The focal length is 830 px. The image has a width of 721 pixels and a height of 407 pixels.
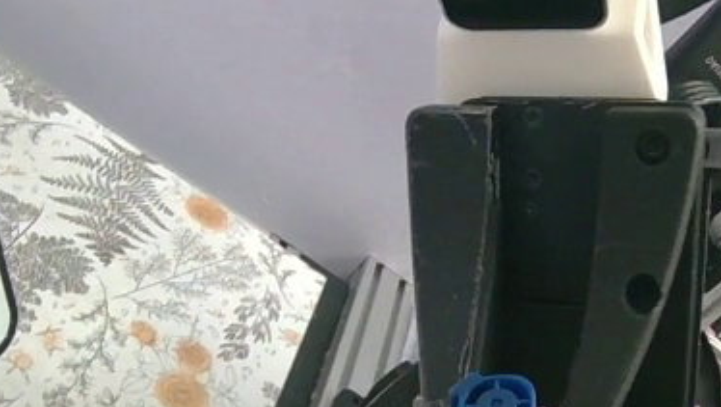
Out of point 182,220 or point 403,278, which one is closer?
point 182,220

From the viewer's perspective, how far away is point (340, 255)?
0.884 m

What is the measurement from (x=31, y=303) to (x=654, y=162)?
0.505 meters

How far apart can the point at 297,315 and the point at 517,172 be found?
22.10 inches

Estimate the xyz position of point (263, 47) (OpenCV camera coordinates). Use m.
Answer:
(-0.082, -0.138, 0.800)

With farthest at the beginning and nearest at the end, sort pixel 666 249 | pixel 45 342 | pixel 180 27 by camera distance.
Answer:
pixel 180 27
pixel 45 342
pixel 666 249

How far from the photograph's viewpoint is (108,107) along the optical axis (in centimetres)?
84.5

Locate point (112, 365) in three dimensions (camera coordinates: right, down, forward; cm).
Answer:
(-16.4, 11.1, 58.9)

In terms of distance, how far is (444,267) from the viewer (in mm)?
192

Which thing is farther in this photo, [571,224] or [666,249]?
[571,224]

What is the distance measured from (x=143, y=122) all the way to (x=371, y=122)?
0.702ft

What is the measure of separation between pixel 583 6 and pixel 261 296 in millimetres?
572

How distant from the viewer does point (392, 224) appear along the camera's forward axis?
862 millimetres

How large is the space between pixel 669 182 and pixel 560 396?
60 millimetres

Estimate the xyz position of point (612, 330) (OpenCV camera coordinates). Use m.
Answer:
(0.054, 0.027, 0.171)

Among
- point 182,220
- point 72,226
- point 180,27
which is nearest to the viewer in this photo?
point 72,226

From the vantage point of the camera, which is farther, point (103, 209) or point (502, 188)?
point (103, 209)

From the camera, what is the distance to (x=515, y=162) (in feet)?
0.670

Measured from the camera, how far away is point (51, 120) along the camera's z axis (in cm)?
74.8

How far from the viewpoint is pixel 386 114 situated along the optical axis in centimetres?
81.0

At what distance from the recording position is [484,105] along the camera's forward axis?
0.206 meters

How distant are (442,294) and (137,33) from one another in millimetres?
678

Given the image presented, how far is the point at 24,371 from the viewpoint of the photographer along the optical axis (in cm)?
54.8
